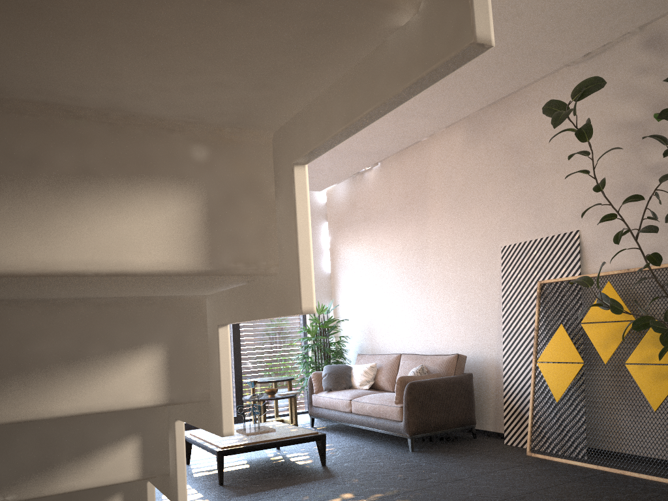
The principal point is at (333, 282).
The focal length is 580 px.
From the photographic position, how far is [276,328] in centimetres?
896

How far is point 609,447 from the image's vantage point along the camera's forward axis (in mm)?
4607

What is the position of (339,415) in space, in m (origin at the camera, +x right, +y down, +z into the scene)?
(0.07, 1.60, 6.92)

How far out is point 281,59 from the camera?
508 mm

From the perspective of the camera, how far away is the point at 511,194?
5.98 metres

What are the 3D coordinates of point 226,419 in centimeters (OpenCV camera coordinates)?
(-16, 21, 88)

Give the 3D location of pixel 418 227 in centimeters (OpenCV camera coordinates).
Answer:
(107, -69, 733)

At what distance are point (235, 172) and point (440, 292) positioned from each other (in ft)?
21.2

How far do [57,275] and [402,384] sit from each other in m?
5.53

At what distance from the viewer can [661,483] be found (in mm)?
4151

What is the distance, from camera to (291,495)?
445cm

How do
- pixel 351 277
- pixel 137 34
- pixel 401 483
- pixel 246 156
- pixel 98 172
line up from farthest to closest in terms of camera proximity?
pixel 351 277, pixel 401 483, pixel 246 156, pixel 98 172, pixel 137 34

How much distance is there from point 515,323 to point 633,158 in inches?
74.8

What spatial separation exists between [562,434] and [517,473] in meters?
0.66

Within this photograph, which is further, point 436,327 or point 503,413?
point 436,327

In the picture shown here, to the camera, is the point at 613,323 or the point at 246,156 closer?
the point at 246,156

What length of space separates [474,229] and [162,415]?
5684mm

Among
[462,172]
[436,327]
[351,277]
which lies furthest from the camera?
[351,277]

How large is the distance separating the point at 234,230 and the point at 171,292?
230 millimetres

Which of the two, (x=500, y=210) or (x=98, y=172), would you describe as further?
(x=500, y=210)

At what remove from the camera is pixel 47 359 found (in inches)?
32.1

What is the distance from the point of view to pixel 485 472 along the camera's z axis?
4767mm

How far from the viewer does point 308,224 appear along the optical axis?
652 mm
